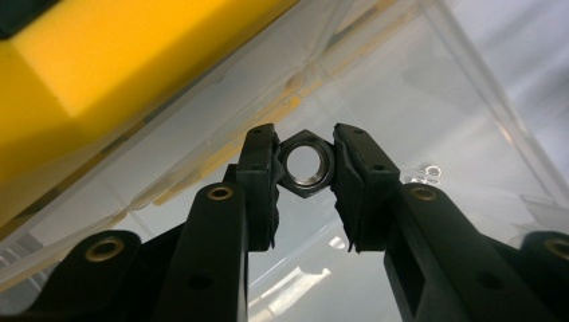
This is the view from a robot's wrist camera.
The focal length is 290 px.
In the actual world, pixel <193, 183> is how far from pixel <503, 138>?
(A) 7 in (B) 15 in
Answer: (B) 15 in
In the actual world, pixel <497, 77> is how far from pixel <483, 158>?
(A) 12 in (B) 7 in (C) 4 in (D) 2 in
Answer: (C) 4 in
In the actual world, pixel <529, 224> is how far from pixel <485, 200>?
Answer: 3 in.
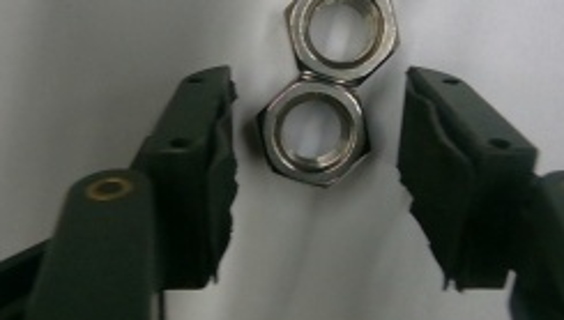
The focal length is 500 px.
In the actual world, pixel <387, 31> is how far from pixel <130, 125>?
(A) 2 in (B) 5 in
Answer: (A) 2 in
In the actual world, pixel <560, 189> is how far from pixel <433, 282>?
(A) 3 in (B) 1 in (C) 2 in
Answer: (C) 2 in
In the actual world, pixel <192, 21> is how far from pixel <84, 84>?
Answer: 1 in.
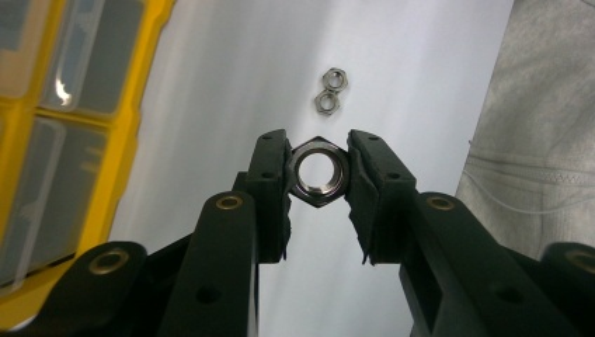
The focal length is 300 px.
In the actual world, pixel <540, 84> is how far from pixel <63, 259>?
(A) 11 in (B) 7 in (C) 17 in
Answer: (C) 17 in
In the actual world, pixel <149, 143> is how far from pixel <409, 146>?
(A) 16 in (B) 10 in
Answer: (B) 10 in
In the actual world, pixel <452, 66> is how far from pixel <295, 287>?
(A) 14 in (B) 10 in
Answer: (B) 10 in
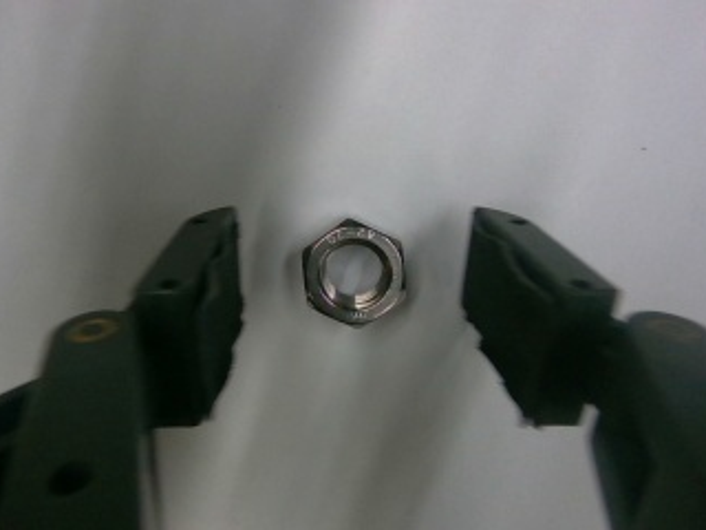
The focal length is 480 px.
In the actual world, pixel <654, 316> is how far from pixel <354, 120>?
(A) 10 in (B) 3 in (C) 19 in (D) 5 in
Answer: (B) 3 in
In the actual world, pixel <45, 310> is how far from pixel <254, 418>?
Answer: 2 in.
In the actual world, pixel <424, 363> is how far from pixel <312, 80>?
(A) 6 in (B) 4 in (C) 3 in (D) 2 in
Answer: (C) 3 in
